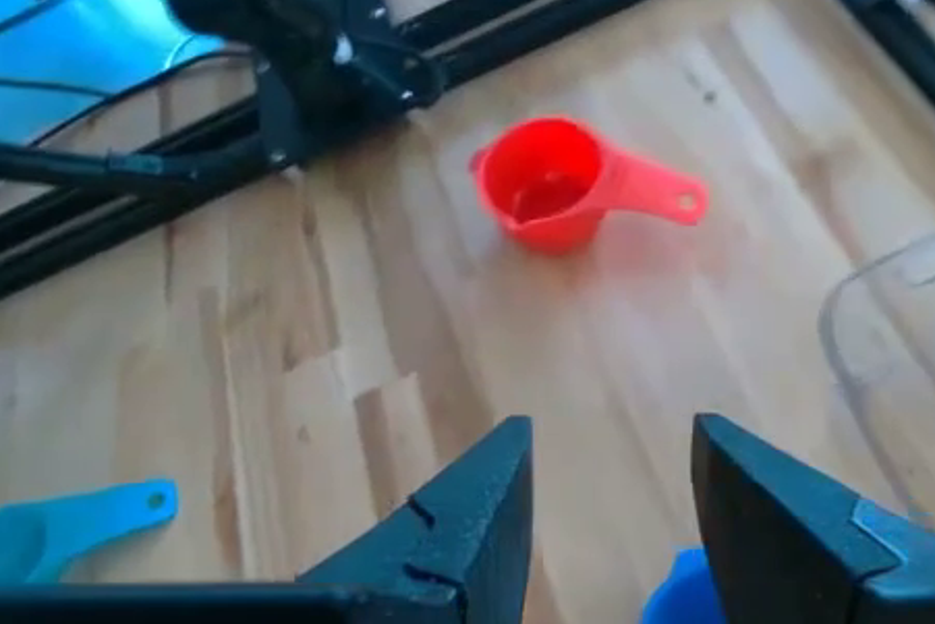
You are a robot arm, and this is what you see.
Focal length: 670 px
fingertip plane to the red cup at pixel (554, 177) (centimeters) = 35.6
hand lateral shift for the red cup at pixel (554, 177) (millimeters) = left 12
